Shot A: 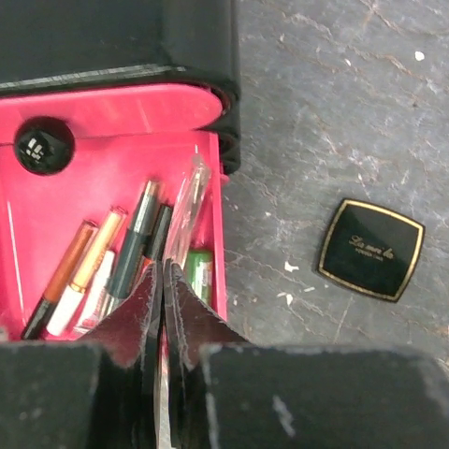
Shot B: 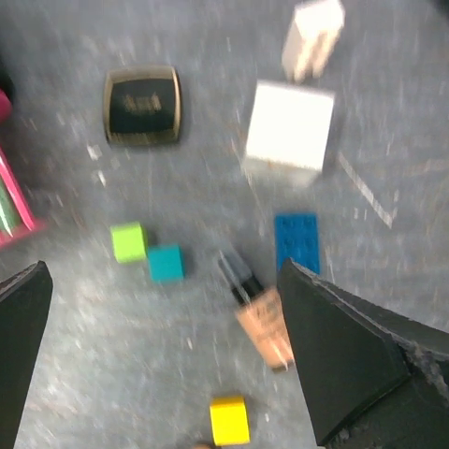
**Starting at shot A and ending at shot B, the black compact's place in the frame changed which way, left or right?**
left

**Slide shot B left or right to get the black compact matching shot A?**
right

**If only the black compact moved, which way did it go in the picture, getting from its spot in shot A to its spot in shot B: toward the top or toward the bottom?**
toward the top

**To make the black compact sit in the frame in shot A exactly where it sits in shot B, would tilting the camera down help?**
yes

